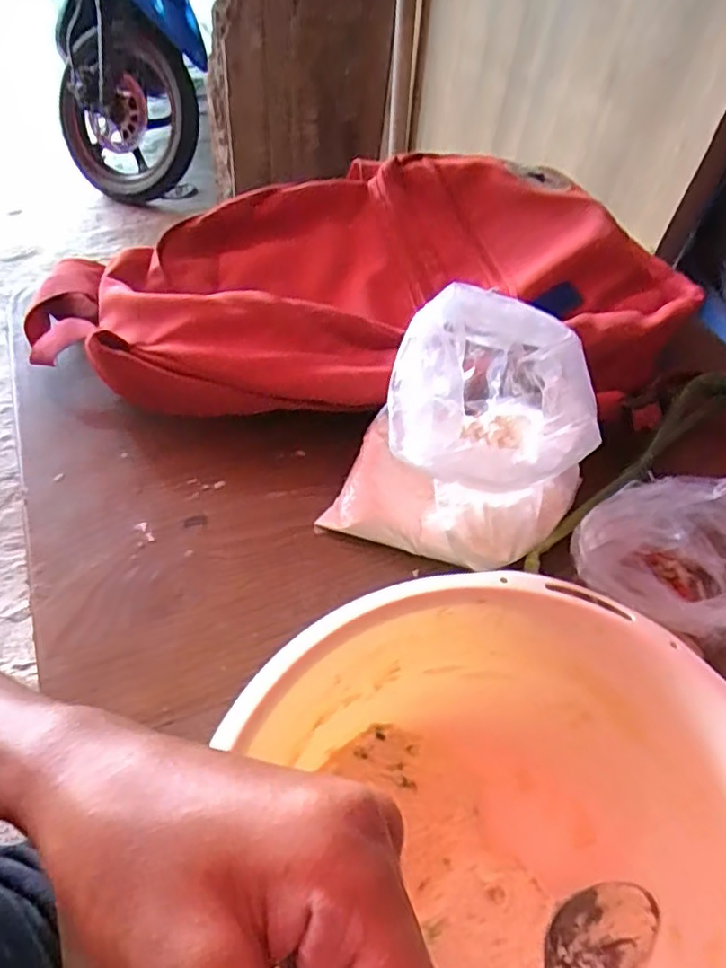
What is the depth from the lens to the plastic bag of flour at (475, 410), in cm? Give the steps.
Edge pixels: (533, 307), (415, 555)
Physical size across the view ≈ 17.1 cm
Size in pixels = √((533 − 415)² + (555 − 307)²) = 275 px
Focal length ≈ 650 px
Depth = focal length × physical size ÷ size in pixels = 650 × 17.1 ÷ 275 = 40.4 cm
